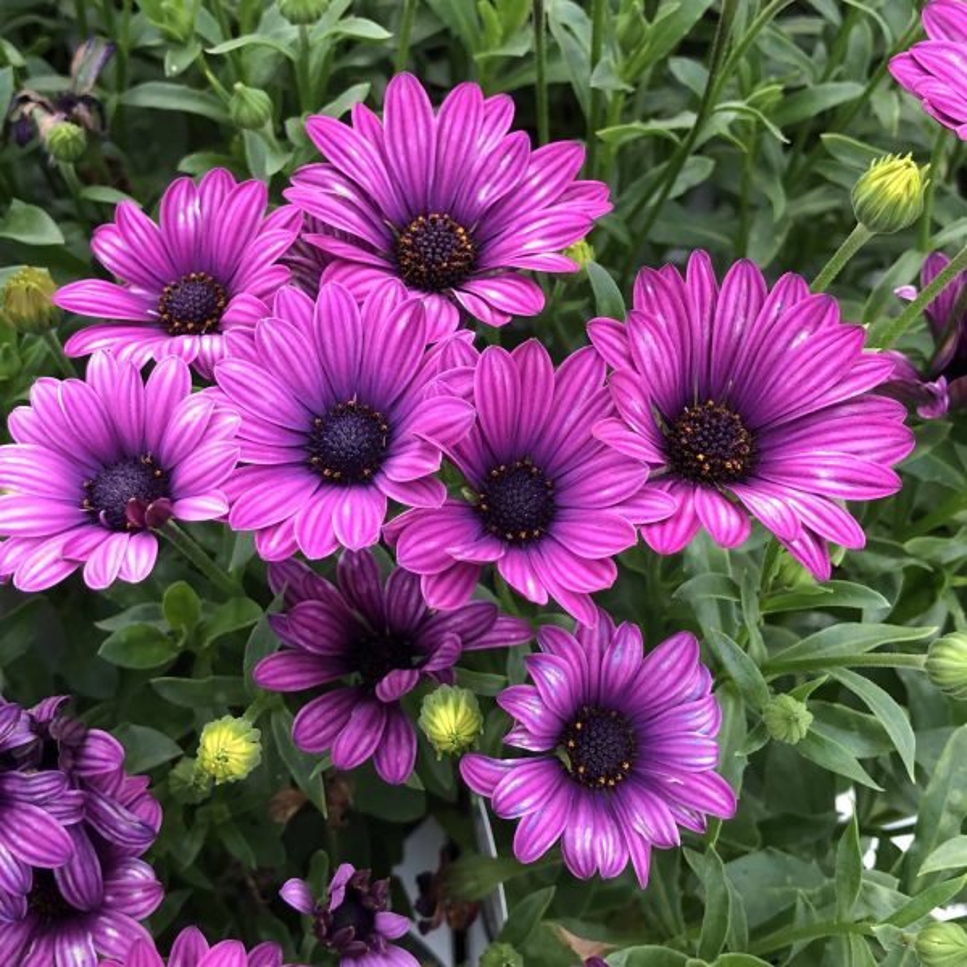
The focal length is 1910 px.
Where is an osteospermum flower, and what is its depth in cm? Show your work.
Pixel: (447, 203)
Edge pixels: (302, 168), (582, 236)
Apparent size = √((582 - 302)² + (236 - 168)²) = 288 px
Physical size ≈ 5.0 cm
Distance from the camera = focal length · physical size / apparent size = 1910 · 5.0 / 288 = 33.2 cm
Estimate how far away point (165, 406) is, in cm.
30.7
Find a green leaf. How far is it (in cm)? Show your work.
Pixel: (883, 714)
Edge pixels: (848, 669), (914, 780)
Apparent size = √((914 - 848)² + (780 - 669)²) = 129 px
Physical size ≈ 2.2 cm
Distance from the camera = focal length · physical size / apparent size = 1910 · 2.2 / 129 = 32.6 cm
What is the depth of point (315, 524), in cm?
29.5
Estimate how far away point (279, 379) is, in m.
0.31
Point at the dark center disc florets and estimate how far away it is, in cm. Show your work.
Pixel: (709, 445)
Edge pixels: (671, 424), (751, 466)
Apparent size = √((751 - 671)² + (466 - 424)²) = 90 px
Physical size ≈ 1.5 cm
Distance from the camera = focal length · physical size / apparent size = 1910 · 1.5 / 90 = 31.8 cm
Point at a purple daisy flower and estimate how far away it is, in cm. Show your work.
Pixel: (750, 410)
Edge pixels: (634, 303), (863, 532)
Apparent size = √((863 - 634)² + (532 - 303)²) = 324 px
Physical size ≈ 5.2 cm
Distance from the camera = focal length · physical size / apparent size = 1910 · 5.2 / 324 = 30.7 cm
